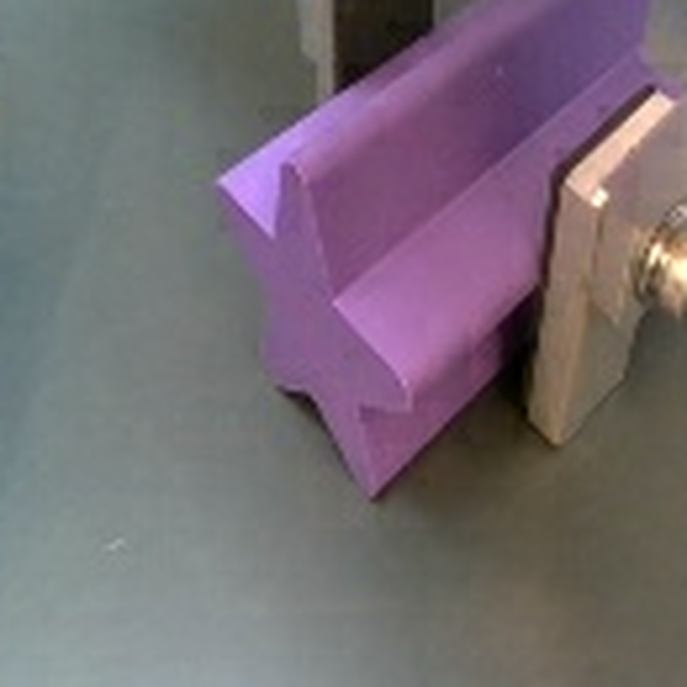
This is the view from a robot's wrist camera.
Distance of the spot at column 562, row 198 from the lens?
11.3 cm
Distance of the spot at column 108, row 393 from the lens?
14.4 cm
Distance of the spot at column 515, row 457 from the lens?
13.3 cm
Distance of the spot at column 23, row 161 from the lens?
17.7 cm
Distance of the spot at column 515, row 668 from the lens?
11.4 cm
